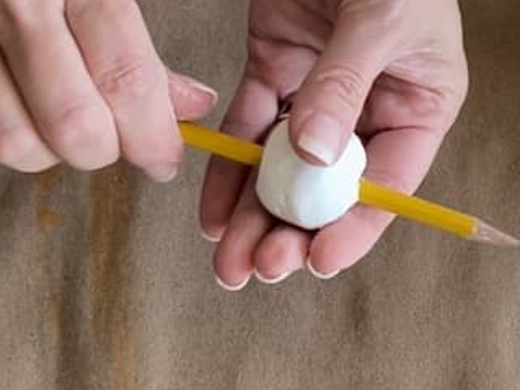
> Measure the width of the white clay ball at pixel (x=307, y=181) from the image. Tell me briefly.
Measured across, the white clay ball at pixel (x=307, y=181) comes to 0.035 m.
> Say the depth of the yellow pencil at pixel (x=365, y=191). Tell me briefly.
The distance from the camera to the yellow pencil at pixel (x=365, y=191) is 0.669 m.
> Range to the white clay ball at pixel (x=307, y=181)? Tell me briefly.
The depth of the white clay ball at pixel (x=307, y=181) is 0.655 m.
